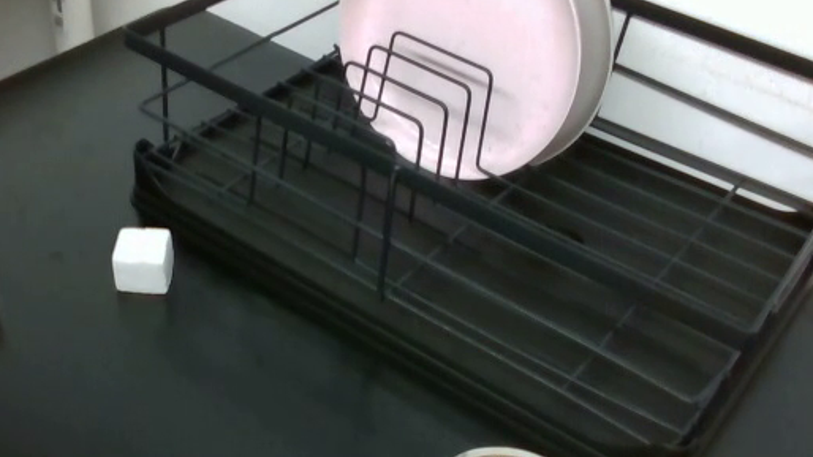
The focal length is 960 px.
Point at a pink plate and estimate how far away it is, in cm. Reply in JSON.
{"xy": [478, 22], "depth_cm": 68.9}
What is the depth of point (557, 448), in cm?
57.4
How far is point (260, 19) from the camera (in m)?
0.946
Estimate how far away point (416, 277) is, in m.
0.664
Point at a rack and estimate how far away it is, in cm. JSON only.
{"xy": [492, 299], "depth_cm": 65.3}
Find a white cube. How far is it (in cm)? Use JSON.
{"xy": [144, 255], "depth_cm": 62.5}
